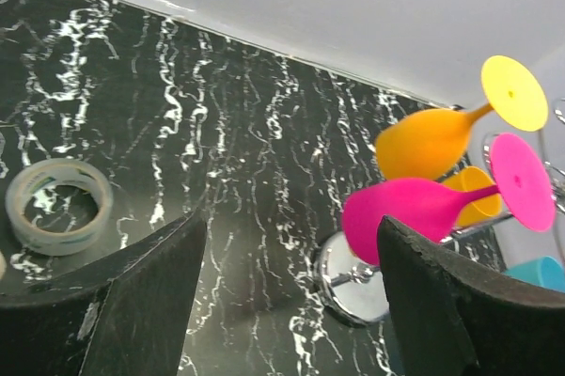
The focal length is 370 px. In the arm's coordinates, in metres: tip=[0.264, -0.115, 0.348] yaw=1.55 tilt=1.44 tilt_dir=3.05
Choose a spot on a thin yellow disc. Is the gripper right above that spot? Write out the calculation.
Thin yellow disc: at (512, 89)
Where the gripper would land: (141, 332)
Gap right in the image ≈ 0.220 m
Gap up in the image ≈ 0.178 m
Image right, in the arm's axes = (cos(yaw), sin(yaw)) = (cos(1.55), sin(1.55)) = (0.021, 1.000)
Image up, in the arm's axes = (-sin(yaw), cos(yaw)) = (-1.000, 0.021)
Move = gap right × image right + gap up × image up = 0.220 × (0.021, 1.000) + 0.178 × (-1.000, 0.021) = (-0.173, 0.224) m
New position = tip + move = (0.264, -0.115) + (-0.173, 0.224) = (0.091, 0.109) m
Distance to move = √((-0.173)² + 0.224²) = 0.283 m
Lined up (within 0.02 m)? 0.283 ≥ 0.02, so no
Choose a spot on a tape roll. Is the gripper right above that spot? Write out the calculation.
Tape roll: at (54, 171)
Where the gripper would land: (141, 332)
Gap right in the image ≈ -0.129 m
Gap up in the image ≈ 0.148 m
Image right, in the arm's axes = (cos(yaw), sin(yaw)) = (cos(1.55), sin(1.55)) = (0.021, 1.000)
Image up, in the arm's axes = (-sin(yaw), cos(yaw)) = (-1.000, 0.021)
Move = gap right × image right + gap up × image up = -0.129 × (0.021, 1.000) + 0.148 × (-1.000, 0.021) = (-0.151, -0.126) m
New position = tip + move = (0.264, -0.115) + (-0.151, -0.126) = (0.113, -0.241) m
Distance to move = √((-0.151)² + (-0.126)²) = 0.197 m
Lined up (within 0.02 m)? 0.197 ≥ 0.02, so no
